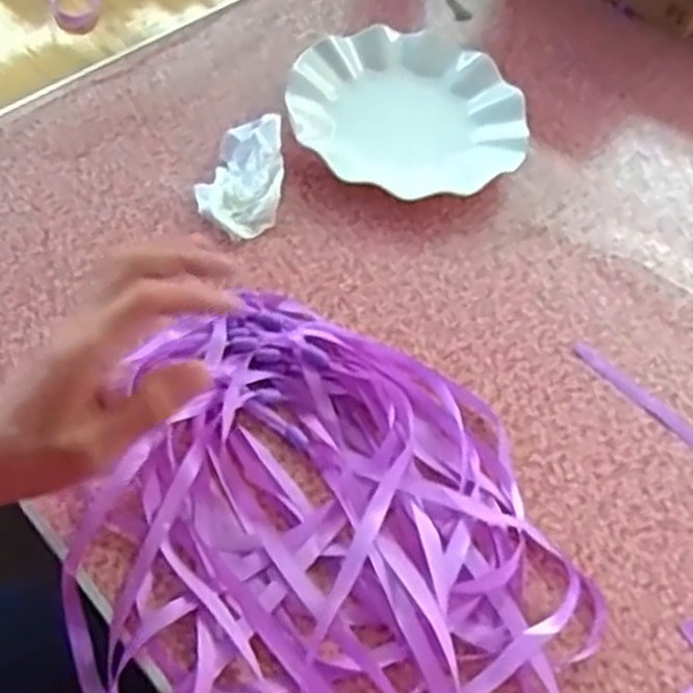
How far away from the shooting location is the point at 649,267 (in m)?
0.589

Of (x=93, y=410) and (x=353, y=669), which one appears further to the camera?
(x=353, y=669)

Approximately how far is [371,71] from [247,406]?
1.047 ft

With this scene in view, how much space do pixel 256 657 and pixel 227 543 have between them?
0.189 feet

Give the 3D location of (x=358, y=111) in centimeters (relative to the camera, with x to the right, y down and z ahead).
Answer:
(0.9, -18.6, 61.5)

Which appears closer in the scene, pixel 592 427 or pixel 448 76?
pixel 592 427

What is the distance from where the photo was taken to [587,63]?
701mm

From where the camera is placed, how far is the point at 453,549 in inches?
17.55

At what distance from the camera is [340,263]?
55.2 cm

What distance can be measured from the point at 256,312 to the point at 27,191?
19.4cm

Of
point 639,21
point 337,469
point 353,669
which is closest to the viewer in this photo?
point 353,669

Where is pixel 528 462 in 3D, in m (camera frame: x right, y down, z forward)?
(0.106, 0.066, 0.497)

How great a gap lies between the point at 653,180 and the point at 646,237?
0.064m

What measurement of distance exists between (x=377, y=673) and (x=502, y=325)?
0.232 m

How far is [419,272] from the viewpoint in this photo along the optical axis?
0.559 meters

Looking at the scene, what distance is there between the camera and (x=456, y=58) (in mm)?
660

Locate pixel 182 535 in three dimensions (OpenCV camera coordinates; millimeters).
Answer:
(-88, 98, 438)

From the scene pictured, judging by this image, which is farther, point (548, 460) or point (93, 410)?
point (548, 460)

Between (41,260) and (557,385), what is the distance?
0.346m

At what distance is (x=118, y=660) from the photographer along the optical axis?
1.335 ft

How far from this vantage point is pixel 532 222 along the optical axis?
594 millimetres

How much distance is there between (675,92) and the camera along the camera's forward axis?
69.7cm

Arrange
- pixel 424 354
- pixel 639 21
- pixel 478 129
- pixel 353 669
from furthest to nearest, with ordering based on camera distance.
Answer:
pixel 639 21 → pixel 478 129 → pixel 424 354 → pixel 353 669
